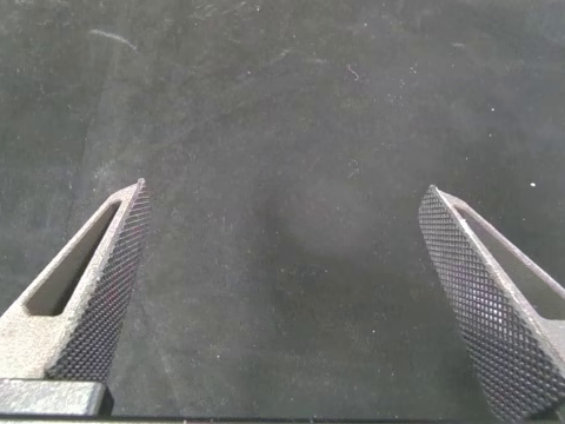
### Work out how far pixel [344, 30] is from the camera's viewpoint. (in metres) Answer in JSON.
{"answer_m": 0.256}

### Work out how far pixel [414, 32] is from the camera's viewpoint. (in metres) Answer in JSON.
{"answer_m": 0.261}

### Work out how far pixel [317, 111] is from the camera's viewpoint. (in metres) Answer in JSON.
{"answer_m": 0.233}

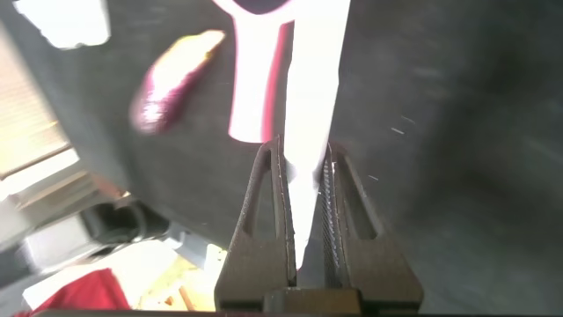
### Work out how far pixel [171, 235] is from the camera's viewpoint. (in metres) Answer in JSON.
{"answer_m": 0.602}

### Work out how far pixel [241, 155] is from the camera's viewpoint. (in metres) Answer in JSON.
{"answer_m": 0.308}

### Work out how far pixel [345, 50] is from the camera's viewpoint. (in metres) Answer in JSON.
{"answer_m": 0.186}

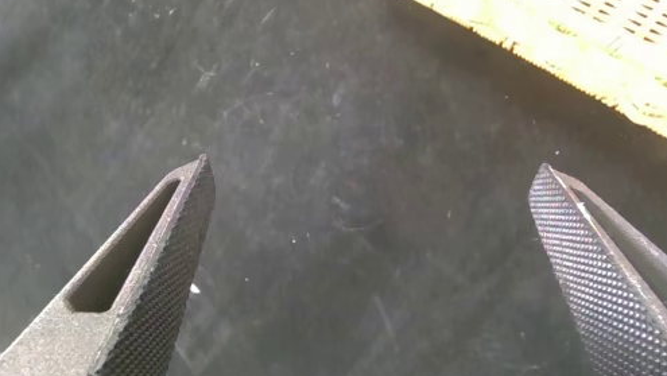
### Work out how far pixel [607, 49] is from the camera's viewpoint. (in metres) Answer in JSON.
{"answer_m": 0.194}

### Work out how far pixel [6, 117] is from the camera's viewpoint. (in metres) Answer in JSON.
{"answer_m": 0.458}

### Work out how far pixel [456, 100] is from the camera's viewpoint. (in metres) Answer in JSON.
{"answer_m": 0.283}

